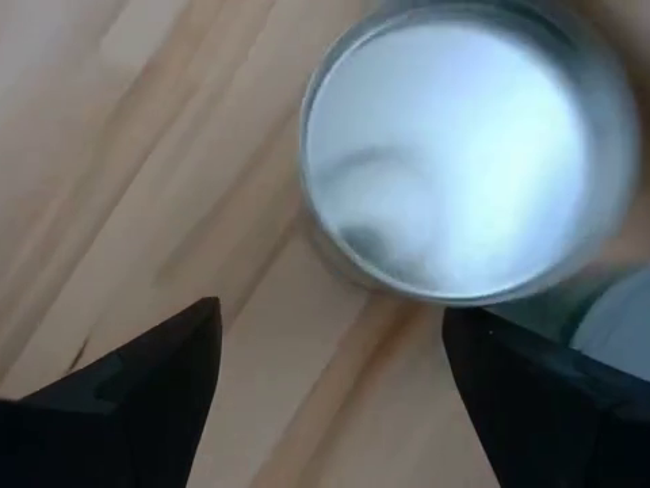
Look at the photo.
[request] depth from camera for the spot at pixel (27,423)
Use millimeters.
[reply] 38 mm
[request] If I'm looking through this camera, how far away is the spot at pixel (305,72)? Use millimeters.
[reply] 193 mm
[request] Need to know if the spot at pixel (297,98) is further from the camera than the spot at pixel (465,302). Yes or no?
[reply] Yes
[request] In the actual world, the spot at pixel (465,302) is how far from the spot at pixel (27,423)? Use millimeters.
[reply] 81 mm
